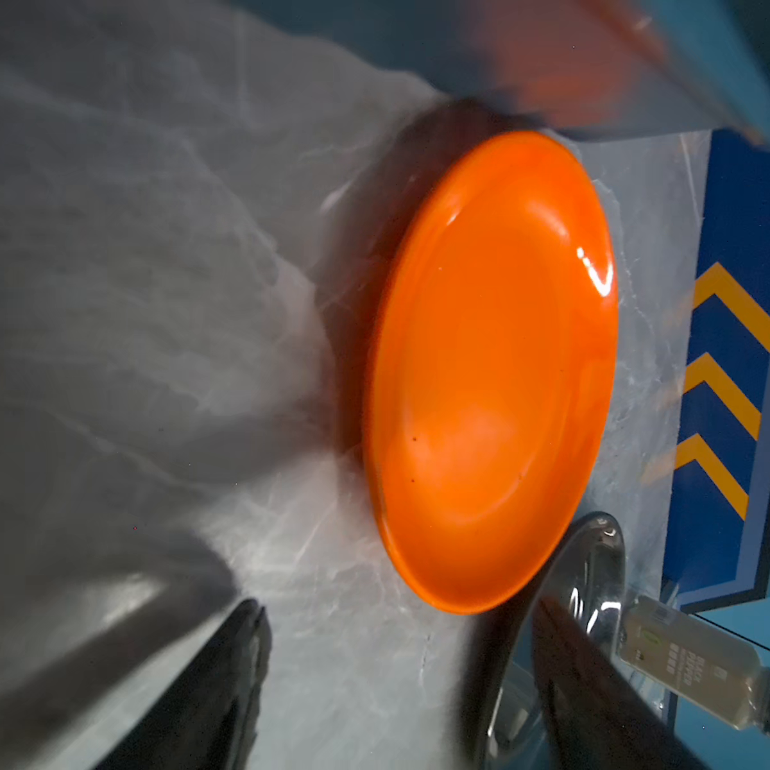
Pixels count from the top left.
I'm trying to aim at the orange plate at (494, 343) — tell me the sideways and up/down shift. (in cm)
Answer: About 3.7 cm to the right and 2.6 cm up.
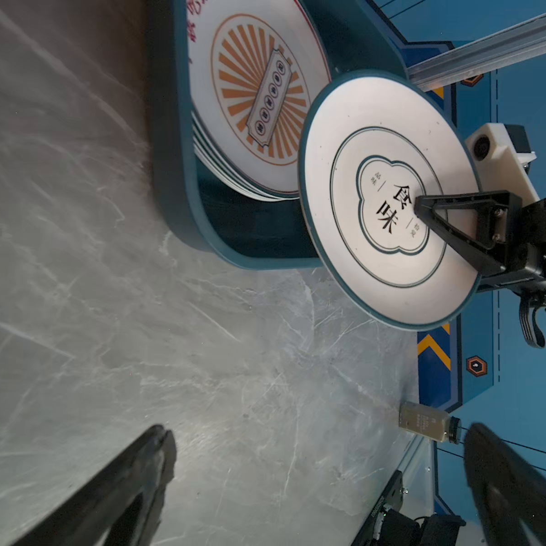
I'm trying to aim at the dark teal plastic bin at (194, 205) — tell me the sideways and up/down shift. (in cm)
Answer: About 6.6 cm to the left and 4.1 cm up.
